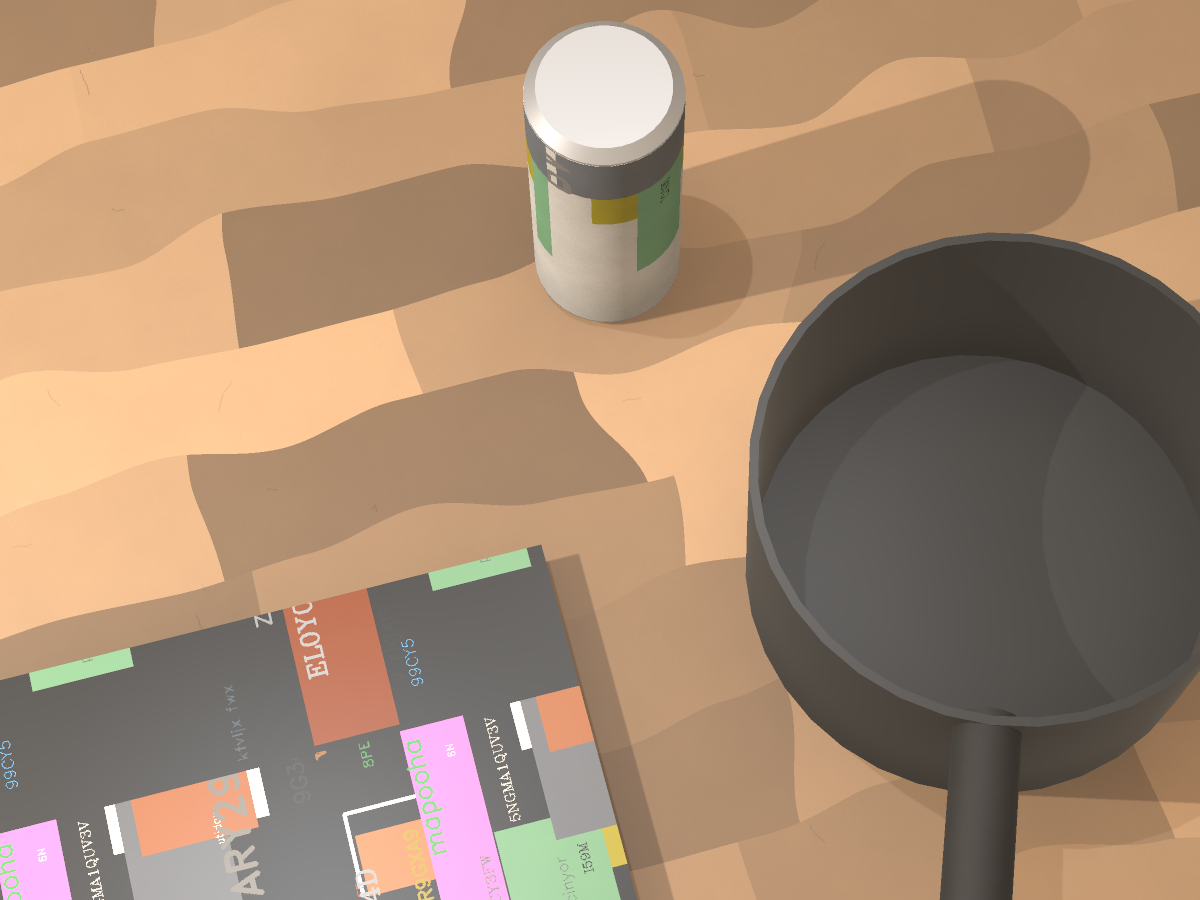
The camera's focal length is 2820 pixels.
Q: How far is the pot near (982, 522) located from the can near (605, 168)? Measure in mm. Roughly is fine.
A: 197 mm
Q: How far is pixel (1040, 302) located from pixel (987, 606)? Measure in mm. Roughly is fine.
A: 108 mm
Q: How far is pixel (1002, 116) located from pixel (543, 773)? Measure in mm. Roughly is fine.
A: 309 mm
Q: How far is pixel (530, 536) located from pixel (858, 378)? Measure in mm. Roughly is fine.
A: 131 mm
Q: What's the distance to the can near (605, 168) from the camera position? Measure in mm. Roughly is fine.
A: 910 mm
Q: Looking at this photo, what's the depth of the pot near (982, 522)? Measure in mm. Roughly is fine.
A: 996 mm
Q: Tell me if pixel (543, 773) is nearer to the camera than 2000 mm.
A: yes
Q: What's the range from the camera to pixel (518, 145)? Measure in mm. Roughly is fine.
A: 1057 mm
